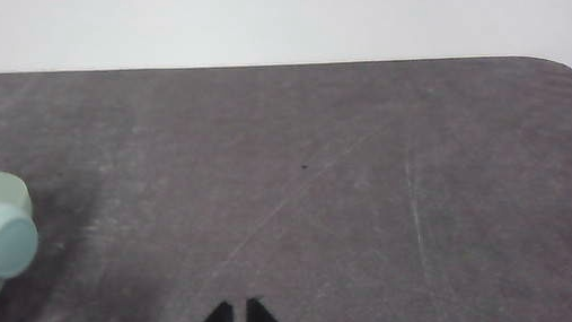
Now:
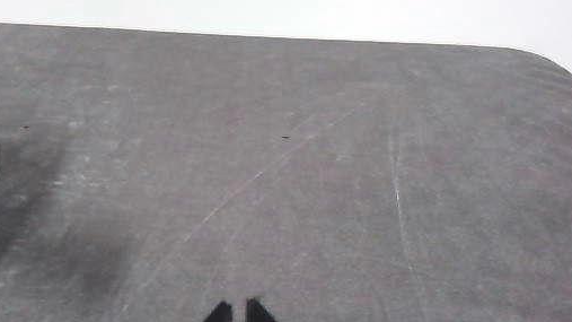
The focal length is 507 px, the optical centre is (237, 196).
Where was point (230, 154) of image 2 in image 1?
[251, 188]
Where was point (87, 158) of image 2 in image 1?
[117, 202]
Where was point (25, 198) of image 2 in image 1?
[62, 245]
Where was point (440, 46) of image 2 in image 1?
[454, 60]
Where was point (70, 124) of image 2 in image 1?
[100, 169]
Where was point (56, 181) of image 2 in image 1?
[90, 226]
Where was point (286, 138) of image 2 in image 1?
[304, 168]
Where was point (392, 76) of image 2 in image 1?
[406, 95]
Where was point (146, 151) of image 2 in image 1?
[171, 191]
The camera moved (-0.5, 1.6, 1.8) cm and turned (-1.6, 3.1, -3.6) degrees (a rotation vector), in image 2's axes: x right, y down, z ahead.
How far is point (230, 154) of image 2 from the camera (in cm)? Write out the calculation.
Match in image 1: (251, 188)
Lens distortion: small
With the camera's turn undone = (251, 188) rotated by (1.6, -3.1, 3.6) degrees = (224, 174)
Disparity in y = 174 - 154 = 20 px
Pixels from centre = 174 - 196 = -22 px
Depth = (focal length * move down - pixels from centre * move ahead) / disparity = (507 * 1.6 - (-22) * 1.8) / 20 = (811.2 - (-39.6)) / 20 = 850.8 / 20 = 42.5 cm
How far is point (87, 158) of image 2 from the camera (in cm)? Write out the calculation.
Match in image 1: (117, 202)
Lens distortion: small
With the camera's turn undone = (117, 202) rotated by (1.6, -3.1, 3.6) degrees = (88, 179)
Disparity in y = 179 - 158 = 21 px
Pixels from centre = 179 - 196 = -17 px
Depth = (focal length * move down - pixels from centre * move ahead) / disparity = (507 * 1.6 - (-17) * 1.8) / 21 = (811.2 - (-30.6)) / 21 = 841.8 / 21 = 40.1 cm
